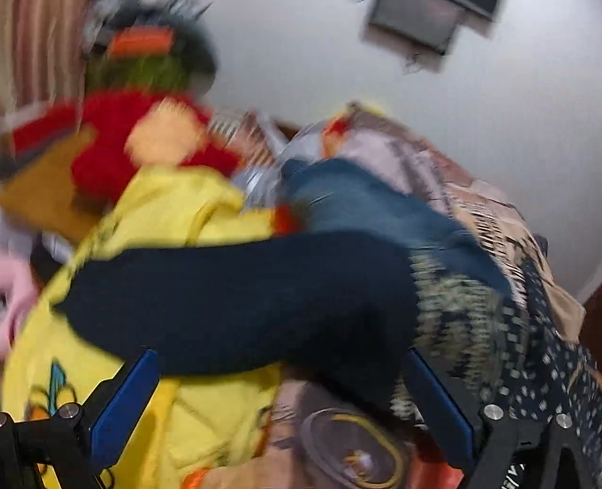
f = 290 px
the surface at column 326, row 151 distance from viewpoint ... 54.6 centimetres.
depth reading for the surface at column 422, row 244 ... 25.3 centimetres.
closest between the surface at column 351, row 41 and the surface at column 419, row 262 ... The surface at column 419, row 262.
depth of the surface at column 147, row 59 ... 99.9 centimetres.
